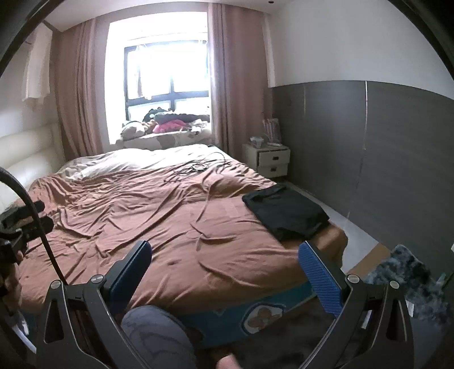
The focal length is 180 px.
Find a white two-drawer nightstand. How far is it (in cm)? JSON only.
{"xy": [268, 160], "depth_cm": 142.9}
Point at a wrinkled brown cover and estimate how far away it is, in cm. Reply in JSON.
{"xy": [215, 257], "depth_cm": 38.5}
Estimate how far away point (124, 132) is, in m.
1.211
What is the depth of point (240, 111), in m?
1.485
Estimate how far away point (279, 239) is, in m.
0.426
